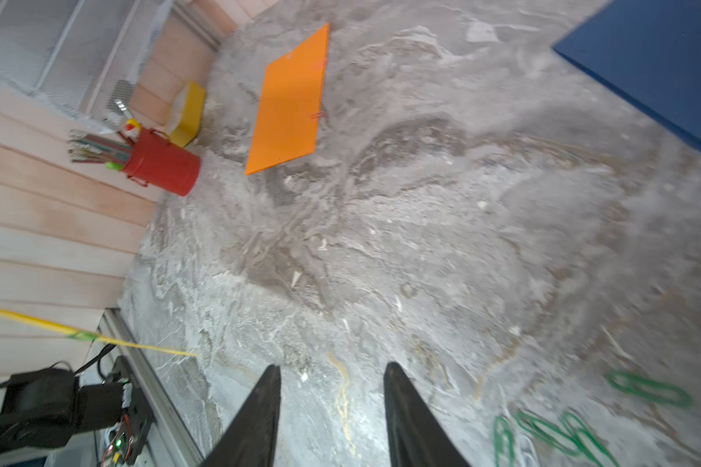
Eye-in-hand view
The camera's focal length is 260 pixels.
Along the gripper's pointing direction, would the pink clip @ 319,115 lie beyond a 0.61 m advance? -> No.
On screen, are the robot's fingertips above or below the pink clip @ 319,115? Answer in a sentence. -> In the camera image, the robot's fingertips are below the pink clip @ 319,115.
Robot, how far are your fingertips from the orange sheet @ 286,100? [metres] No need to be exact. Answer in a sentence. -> The gap is 0.42 m.
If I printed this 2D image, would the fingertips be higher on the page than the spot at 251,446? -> Yes.
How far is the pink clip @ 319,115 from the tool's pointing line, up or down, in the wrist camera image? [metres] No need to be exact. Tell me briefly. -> Approximately 0.06 m up.
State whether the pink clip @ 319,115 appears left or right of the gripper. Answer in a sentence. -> The answer is left.
